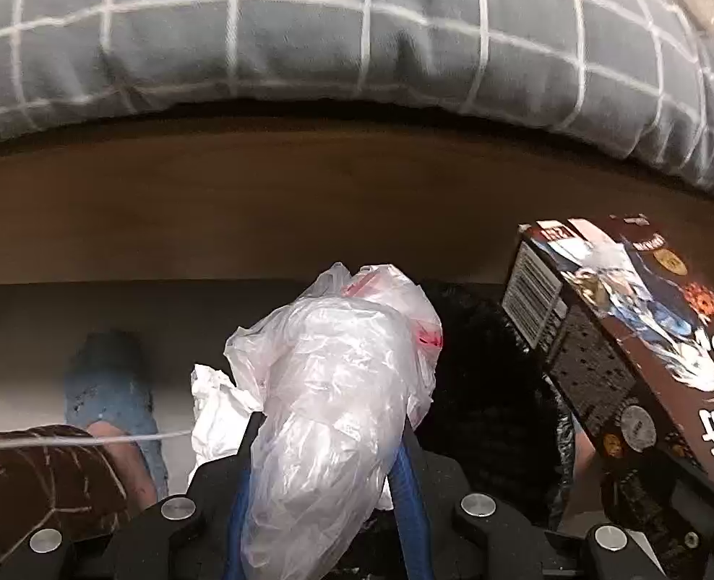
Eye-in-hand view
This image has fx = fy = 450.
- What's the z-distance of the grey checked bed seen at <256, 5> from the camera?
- Its depth is about 0.131 m.
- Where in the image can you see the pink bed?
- This image doesn't seem to have a pink bed in it.
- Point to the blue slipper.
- <110, 394>
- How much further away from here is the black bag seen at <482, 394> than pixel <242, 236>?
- 0.133 m.
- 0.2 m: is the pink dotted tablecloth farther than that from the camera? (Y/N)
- I can't spot any pink dotted tablecloth.
